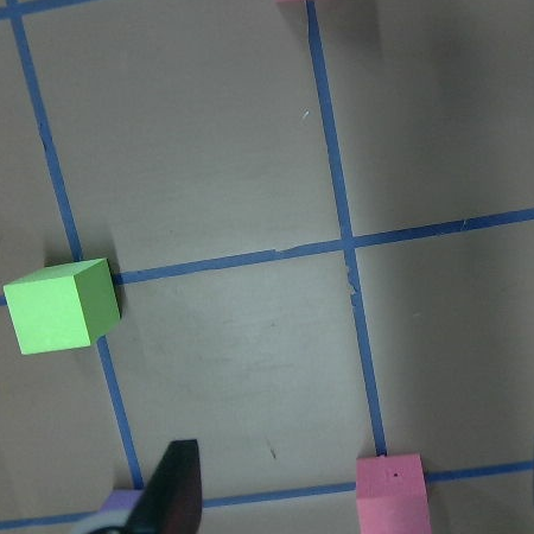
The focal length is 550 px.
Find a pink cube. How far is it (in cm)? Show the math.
Position in the image: (393, 507)
Edges: (356, 499), (424, 493)
Size in the image = sqrt((424 - 356)**2 + (499 - 493)**2) = 68 px
True size ~ 5.8 cm
Depth = focal length * true size / size in the image = 550 * 5.8 / 68 = 46.9 cm
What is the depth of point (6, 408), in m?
0.53
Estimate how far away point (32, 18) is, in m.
0.45
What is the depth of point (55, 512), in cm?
54.7
